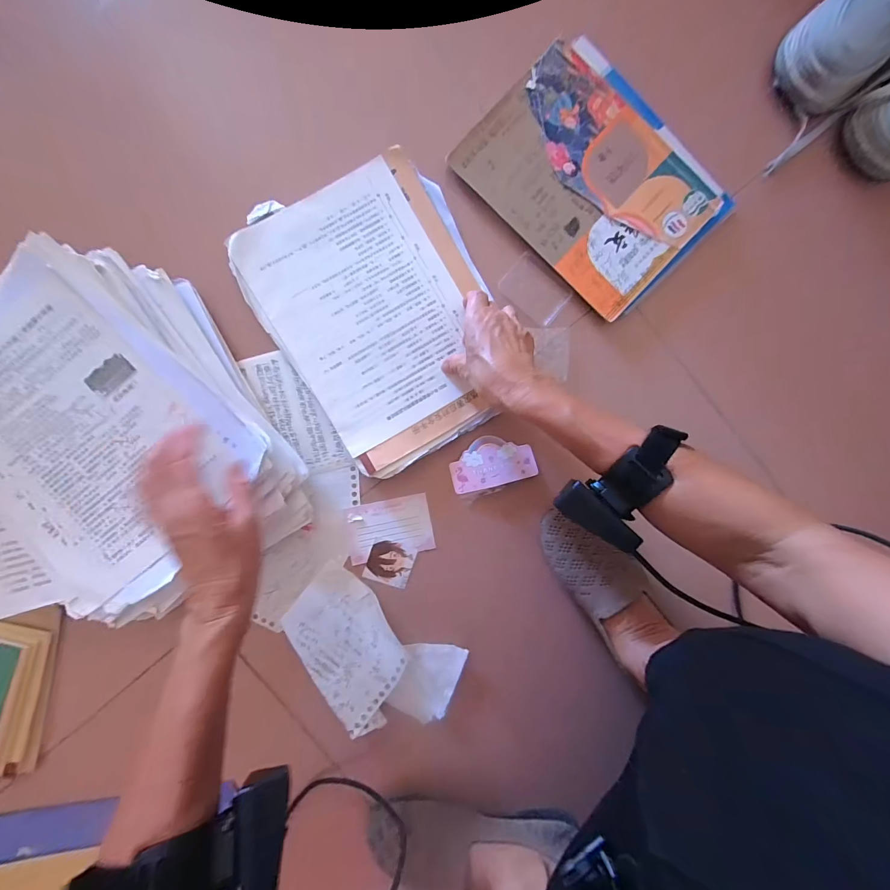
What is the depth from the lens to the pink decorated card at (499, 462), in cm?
43.0
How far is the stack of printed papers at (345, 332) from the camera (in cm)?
41.6
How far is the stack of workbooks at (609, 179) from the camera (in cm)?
42.4
